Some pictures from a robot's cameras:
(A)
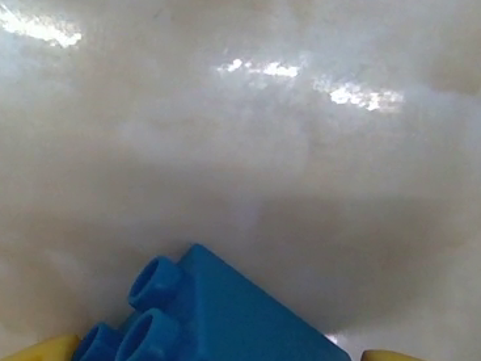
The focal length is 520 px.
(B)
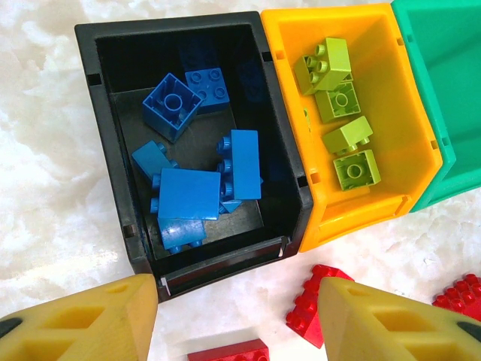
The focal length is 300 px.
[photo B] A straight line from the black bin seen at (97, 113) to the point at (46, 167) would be 9.5 cm long.
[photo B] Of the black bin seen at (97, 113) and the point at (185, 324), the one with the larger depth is the point at (185, 324).
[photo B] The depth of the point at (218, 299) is 25.0 cm.
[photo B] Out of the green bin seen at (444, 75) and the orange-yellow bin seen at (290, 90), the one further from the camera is the green bin.
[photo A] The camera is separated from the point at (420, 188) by 9.4 cm.
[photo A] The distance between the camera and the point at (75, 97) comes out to 7.9 cm.
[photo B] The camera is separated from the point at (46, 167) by 22.8 cm.
